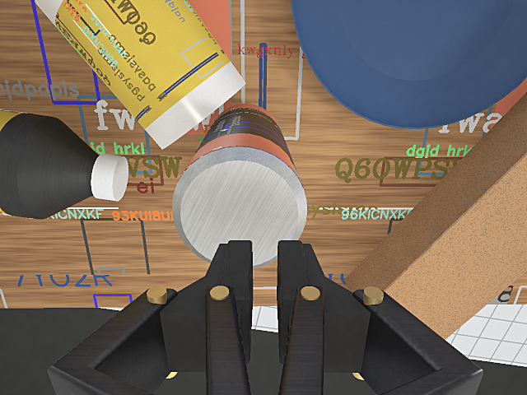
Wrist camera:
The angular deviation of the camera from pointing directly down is 22 degrees.
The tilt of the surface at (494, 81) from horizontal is 22 degrees.
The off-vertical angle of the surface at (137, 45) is 86 degrees.
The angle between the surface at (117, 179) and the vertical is 0 degrees.
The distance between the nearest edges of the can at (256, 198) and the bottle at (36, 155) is 2.1 inches.
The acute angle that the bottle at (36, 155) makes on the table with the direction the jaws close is 9 degrees.
